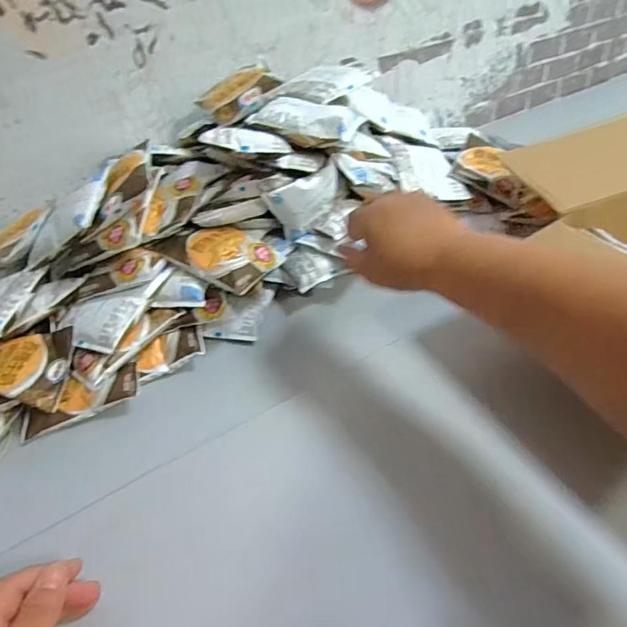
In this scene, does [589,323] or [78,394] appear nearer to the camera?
[589,323]

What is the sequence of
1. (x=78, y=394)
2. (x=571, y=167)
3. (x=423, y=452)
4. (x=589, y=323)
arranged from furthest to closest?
(x=571, y=167) > (x=78, y=394) > (x=423, y=452) > (x=589, y=323)

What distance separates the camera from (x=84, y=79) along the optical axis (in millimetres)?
636

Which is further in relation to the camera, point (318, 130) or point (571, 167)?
point (571, 167)

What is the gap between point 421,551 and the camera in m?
0.377

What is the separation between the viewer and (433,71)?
0.959 meters

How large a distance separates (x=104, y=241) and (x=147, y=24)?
1.086 ft

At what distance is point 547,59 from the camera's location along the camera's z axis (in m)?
1.123

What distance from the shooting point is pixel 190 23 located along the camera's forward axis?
68.0 cm

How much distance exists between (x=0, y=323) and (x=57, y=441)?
0.136 m

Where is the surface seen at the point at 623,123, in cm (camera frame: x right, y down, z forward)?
(44.2, -27.0, 72.0)

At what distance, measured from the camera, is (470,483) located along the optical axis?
1.328ft

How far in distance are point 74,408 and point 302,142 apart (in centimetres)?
39.1

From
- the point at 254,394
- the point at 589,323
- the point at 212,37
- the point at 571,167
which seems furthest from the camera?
the point at 571,167

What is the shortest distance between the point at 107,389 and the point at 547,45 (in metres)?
1.152

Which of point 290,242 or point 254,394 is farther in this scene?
point 290,242

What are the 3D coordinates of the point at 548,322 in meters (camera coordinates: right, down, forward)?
(0.145, 0.006, 0.305)

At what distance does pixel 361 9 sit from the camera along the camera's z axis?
2.687 feet

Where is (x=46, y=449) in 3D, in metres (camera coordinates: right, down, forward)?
(-0.285, 0.146, 0.508)

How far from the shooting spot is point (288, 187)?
569 mm

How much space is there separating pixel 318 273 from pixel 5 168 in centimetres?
43.2

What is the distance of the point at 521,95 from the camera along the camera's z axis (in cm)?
116.0

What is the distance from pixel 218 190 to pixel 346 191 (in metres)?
0.167
